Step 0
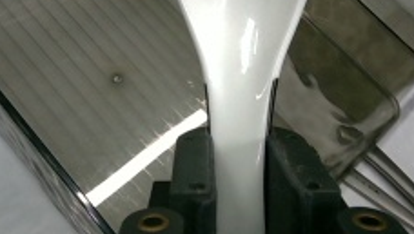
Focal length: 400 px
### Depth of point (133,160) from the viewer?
9.1 in

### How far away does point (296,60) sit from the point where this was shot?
11.5 in

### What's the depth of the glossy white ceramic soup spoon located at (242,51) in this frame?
3.5 in

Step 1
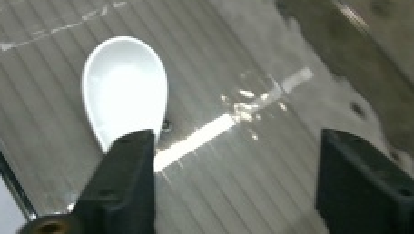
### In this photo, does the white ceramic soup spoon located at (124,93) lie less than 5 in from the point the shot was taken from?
no

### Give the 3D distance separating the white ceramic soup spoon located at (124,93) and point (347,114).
5.4 in

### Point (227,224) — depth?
7.8 in

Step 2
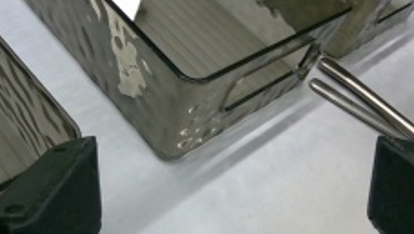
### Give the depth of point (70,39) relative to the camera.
10.8 in

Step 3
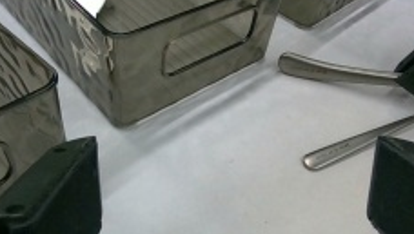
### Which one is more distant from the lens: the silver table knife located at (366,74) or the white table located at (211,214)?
the silver table knife

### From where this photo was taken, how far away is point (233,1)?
10.1 in

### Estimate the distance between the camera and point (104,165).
9.7 in

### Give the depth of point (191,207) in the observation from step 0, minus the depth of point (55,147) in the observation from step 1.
-4.9 in

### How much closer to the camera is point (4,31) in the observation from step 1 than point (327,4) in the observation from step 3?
6.6 in

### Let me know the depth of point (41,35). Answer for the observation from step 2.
11.5 in

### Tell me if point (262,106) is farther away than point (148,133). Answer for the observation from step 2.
yes

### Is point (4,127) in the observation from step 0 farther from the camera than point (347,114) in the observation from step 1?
no

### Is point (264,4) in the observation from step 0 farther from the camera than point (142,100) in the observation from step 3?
no

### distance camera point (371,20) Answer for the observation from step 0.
9.4 in

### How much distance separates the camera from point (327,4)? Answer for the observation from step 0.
10.0 in

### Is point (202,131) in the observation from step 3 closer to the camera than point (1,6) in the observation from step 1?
no

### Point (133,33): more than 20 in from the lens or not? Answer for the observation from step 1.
no

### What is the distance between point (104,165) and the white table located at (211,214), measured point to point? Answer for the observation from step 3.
2.9 in

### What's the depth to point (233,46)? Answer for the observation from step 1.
9.7 in

